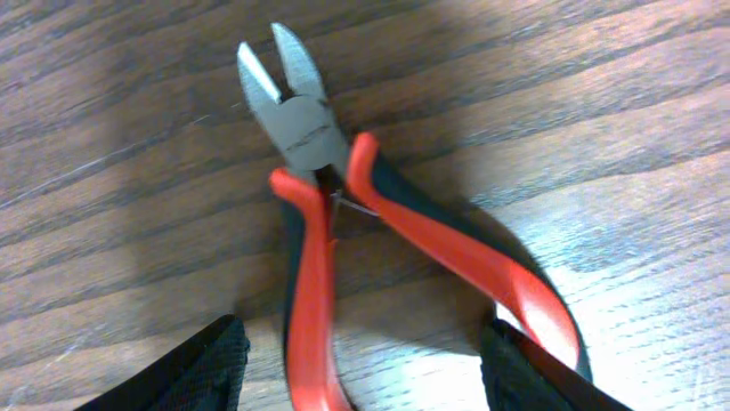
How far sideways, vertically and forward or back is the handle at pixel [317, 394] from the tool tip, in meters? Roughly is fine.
Shift 0.01 meters to the left, 0.01 meters down and 0.01 meters back.

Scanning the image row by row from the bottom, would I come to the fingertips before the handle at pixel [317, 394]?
No.

